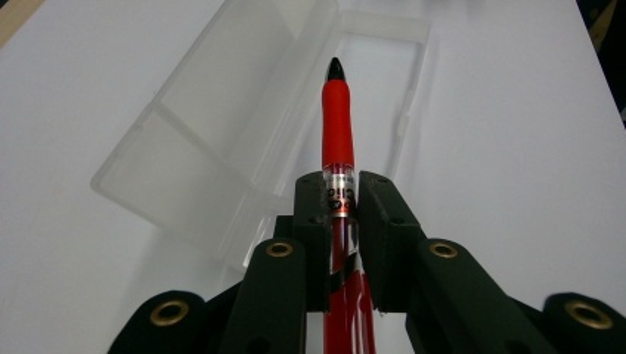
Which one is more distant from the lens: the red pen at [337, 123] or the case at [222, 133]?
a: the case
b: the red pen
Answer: a
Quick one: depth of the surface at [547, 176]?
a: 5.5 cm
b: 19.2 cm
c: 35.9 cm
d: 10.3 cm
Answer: b
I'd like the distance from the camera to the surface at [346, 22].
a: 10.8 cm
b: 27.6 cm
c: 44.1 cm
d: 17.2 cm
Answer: b
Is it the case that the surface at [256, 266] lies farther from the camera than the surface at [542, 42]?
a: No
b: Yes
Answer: a
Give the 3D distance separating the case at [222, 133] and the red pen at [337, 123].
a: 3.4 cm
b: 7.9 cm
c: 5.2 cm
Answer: b
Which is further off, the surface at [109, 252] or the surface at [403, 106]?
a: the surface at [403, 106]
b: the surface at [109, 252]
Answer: a
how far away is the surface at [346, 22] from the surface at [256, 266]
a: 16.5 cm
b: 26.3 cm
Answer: b
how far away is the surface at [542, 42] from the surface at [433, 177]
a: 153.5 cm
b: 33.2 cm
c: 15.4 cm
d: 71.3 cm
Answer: c
